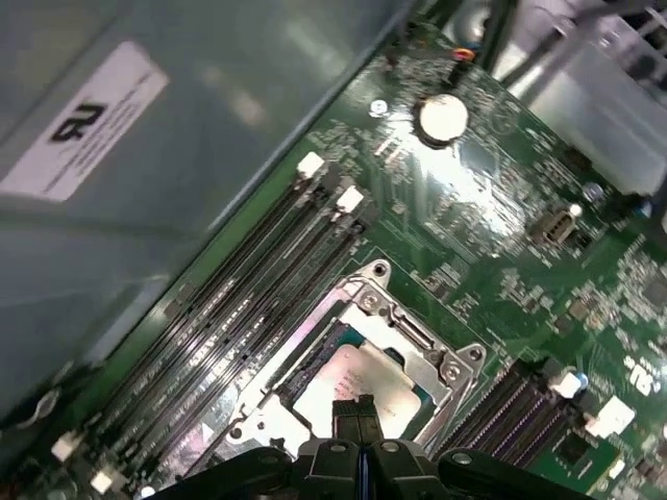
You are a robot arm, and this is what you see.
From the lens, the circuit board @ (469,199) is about 180mm away.
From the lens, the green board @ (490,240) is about 180mm away.
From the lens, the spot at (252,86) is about 108mm away.
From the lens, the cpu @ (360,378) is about 171mm away.
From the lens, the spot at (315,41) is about 121mm away.
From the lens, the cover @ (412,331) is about 174mm away.
